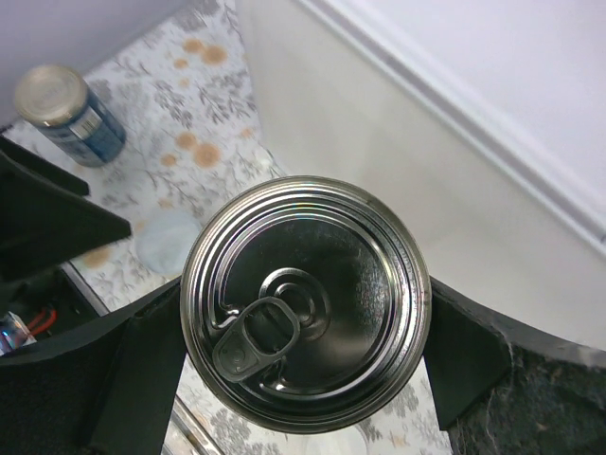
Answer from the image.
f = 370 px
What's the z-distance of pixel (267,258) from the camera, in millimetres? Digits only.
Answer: 121
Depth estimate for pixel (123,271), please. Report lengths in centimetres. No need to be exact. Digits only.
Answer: 49
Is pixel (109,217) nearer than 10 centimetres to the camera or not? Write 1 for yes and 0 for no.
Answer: 0
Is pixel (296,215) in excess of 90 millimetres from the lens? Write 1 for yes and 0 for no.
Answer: 1
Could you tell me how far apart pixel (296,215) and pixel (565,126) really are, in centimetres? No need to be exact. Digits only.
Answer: 17
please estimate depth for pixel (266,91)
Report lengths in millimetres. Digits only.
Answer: 369
